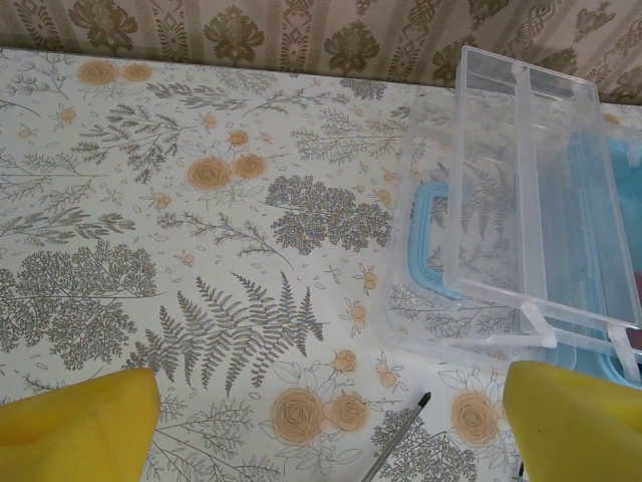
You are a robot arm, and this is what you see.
depth at the lid @ (522,181): 29.9cm
farther object (the spot at (130,133) | the spot at (115,382)): The spot at (130,133)
the spot at (70,34) to the lid @ (522,181) straight line: 50.0cm
the spot at (70,34) depth (from camera): 44.0cm
far object the spot at (299,153) vs the spot at (154,204): The spot at (299,153)
lens-to-spot at (349,149) distance: 43.4cm
the spot at (249,122) depth from viewpoint: 42.8cm
